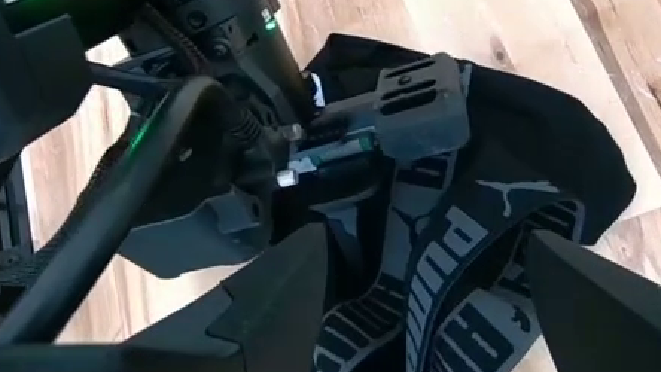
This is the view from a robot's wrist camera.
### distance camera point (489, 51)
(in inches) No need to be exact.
roughly 11 inches

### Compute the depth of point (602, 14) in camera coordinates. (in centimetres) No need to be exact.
roughly 26 centimetres

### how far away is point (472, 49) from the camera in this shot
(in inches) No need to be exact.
roughly 11 inches

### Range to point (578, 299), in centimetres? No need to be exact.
roughly 8 centimetres

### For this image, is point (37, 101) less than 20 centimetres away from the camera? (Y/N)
Y

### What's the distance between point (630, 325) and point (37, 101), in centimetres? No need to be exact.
roughly 12 centimetres

